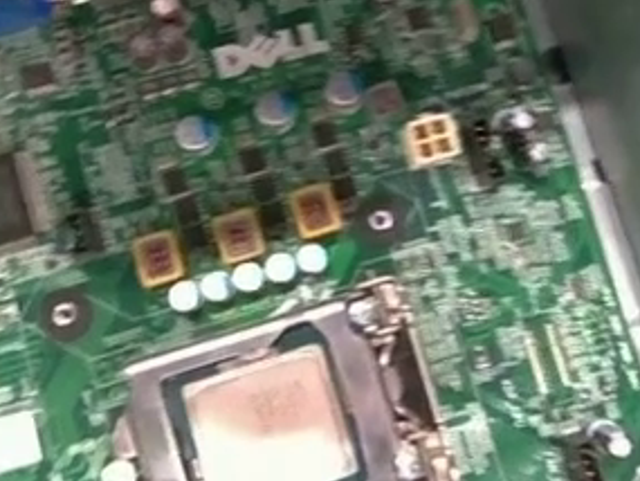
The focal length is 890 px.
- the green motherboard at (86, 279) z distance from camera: 207 mm
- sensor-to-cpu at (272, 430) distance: 200 mm
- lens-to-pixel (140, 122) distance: 209 mm
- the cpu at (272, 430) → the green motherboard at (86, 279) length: 55 mm
